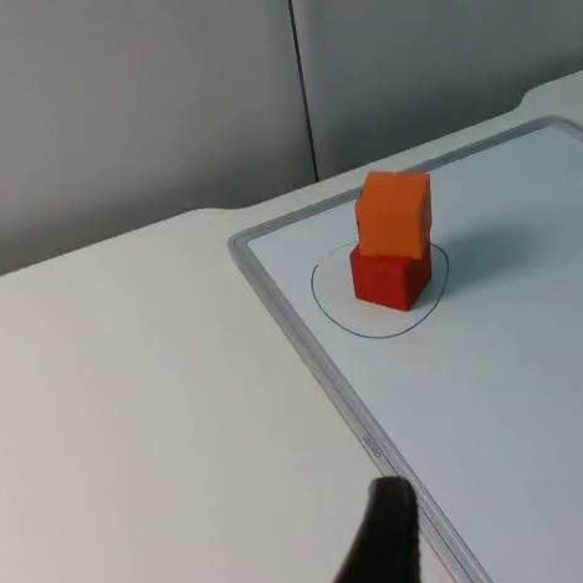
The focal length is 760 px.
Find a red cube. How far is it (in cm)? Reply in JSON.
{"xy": [389, 280], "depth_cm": 61.2}
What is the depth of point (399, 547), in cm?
8.9
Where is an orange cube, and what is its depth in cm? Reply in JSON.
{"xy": [393, 211], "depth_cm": 57.2}
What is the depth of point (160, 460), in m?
0.547
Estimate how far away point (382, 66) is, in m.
0.836
